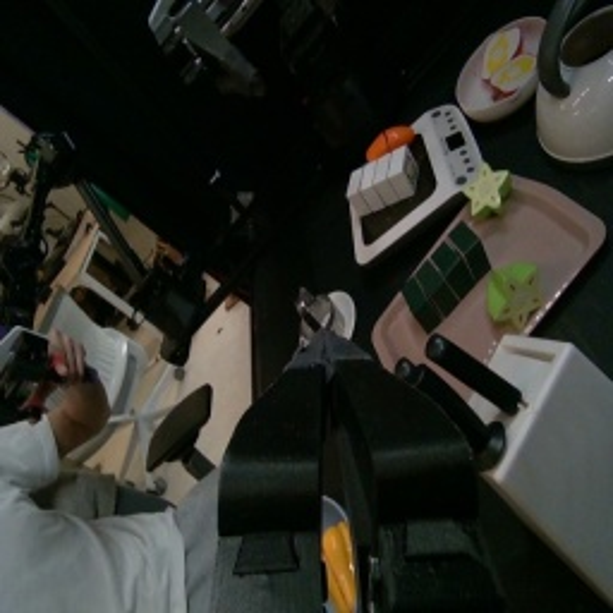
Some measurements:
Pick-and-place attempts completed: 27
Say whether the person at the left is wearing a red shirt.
No, it's white.
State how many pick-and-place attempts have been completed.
27 pick-and-place attempts have been completed.
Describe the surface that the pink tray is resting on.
A black tabletop
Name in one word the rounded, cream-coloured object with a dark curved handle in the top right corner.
Kettle
farther from camera: the point at (425, 470) than the spot at (475, 372)?
no
